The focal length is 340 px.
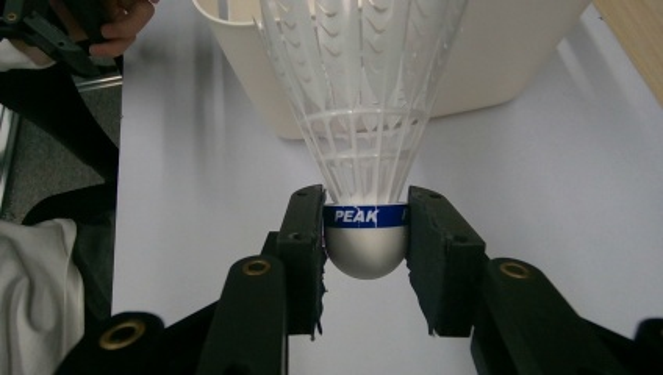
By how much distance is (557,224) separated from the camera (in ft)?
0.901

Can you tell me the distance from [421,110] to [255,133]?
26.2 centimetres

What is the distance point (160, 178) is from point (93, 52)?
12.9 centimetres

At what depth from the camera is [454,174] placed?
297mm

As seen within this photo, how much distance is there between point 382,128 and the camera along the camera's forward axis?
84 mm

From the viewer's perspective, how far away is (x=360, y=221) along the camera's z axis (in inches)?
3.56

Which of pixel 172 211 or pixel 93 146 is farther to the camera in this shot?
pixel 93 146

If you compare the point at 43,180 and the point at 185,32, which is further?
the point at 43,180

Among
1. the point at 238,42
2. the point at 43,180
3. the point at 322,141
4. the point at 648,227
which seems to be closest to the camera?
the point at 322,141

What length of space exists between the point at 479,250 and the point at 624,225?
0.940 feet

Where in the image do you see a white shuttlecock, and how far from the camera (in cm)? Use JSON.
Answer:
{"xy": [363, 117], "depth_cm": 8.3}

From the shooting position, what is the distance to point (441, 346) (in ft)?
0.814

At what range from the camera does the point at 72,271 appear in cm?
39.1

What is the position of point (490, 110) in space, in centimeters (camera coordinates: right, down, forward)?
(14.9, -7.2, 31.7)

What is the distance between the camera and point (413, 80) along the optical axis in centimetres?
8.2

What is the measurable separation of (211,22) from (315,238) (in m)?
0.161

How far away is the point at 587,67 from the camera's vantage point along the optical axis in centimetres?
32.7

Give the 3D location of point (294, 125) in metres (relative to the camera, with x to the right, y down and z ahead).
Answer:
(-0.030, -0.051, 0.285)
